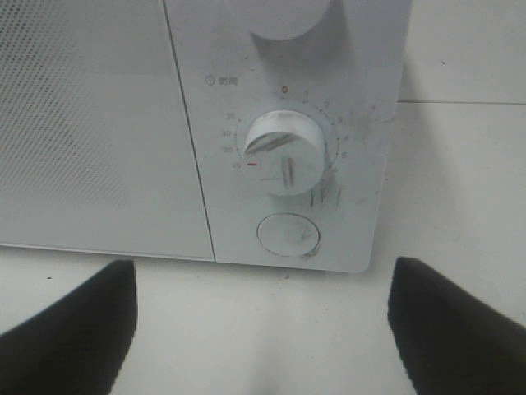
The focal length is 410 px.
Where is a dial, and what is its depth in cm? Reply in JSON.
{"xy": [283, 151], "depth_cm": 17.7}
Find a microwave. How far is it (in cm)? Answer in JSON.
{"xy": [214, 131], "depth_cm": 19.5}
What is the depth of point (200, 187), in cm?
22.0
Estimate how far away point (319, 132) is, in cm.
18.2
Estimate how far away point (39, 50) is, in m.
0.182
